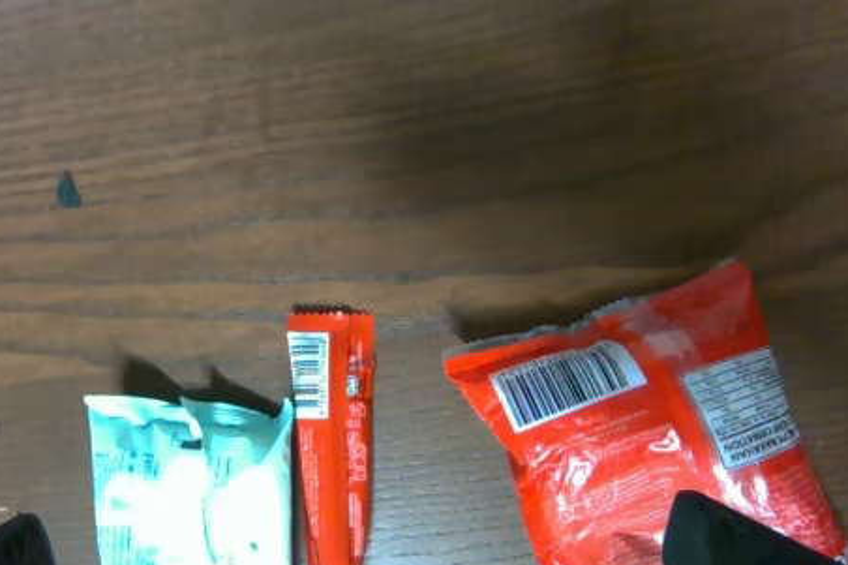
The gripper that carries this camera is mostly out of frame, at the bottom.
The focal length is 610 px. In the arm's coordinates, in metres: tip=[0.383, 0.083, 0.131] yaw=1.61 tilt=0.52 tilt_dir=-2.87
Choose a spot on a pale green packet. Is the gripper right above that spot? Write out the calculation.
Pale green packet: pixel (192, 457)
Where the gripper would land: (393, 454)
Gap right in the image ≈ -0.070 m
Gap up in the image ≈ 0.001 m
Image right, in the arm's axes = (cos(yaw), sin(yaw)) = (cos(1.61), sin(1.61)) = (-0.039, 0.999)
Image up, in the arm's axes = (-sin(yaw), cos(yaw)) = (-0.999, -0.039)
Move = gap right · image right + gap up · image up = -0.070 · (-0.039, 0.999) + 0.001 · (-0.999, -0.039) = (0.002, -0.070) m
New position = tip + move = (0.383, 0.083) + (0.002, -0.070) = (0.385, 0.013) m
Distance to move = √(0.002² + (-0.070)²) = 0.070 m
Lined up (within 0.02 m)? 0.070 ≥ 0.02, so no
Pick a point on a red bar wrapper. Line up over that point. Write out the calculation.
Red bar wrapper: pixel (631, 402)
Where the gripper would land: (393, 454)
Gap right in the image ≈ 0.077 m
Gap up in the image ≈ 0.021 m
Image right, in the arm's axes = (cos(yaw), sin(yaw)) = (cos(1.61), sin(1.61)) = (-0.039, 0.999)
Image up, in the arm's axes = (-sin(yaw), cos(yaw)) = (-0.999, -0.039)
Move = gap right · image right + gap up · image up = 0.077 · (-0.039, 0.999) + 0.021 · (-0.999, -0.039) = (-0.024, 0.076) m
New position = tip + move = (0.383, 0.083) + (-0.024, 0.076) = (0.359, 0.159) m
Distance to move = √((-0.024)² + 0.076²) = 0.080 m
Lined up before moving (within 0.02 m)? 0.080 ≥ 0.02, so no
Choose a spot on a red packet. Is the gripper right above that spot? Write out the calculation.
Red packet: pixel (331, 336)
Where the gripper would land: (393, 454)
Gap right in the image ≈ -0.022 m
Gap up in the image ≈ 0.044 m
Image right, in the arm's axes = (cos(yaw), sin(yaw)) = (cos(1.61), sin(1.61)) = (-0.039, 0.999)
Image up, in the arm's axes = (-sin(yaw), cos(yaw)) = (-0.999, -0.039)
Move = gap right · image right + gap up · image up = -0.022 · (-0.039, 0.999) + 0.044 · (-0.999, -0.039) = (-0.043, -0.024) m
New position = tip + move = (0.383, 0.083) + (-0.043, -0.024) = (0.340, 0.059) m
Distance to move = √((-0.043)² + (-0.024)²) = 0.049 m
Lined up (within 0.02 m)? 0.049 ≥ 0.02, so no
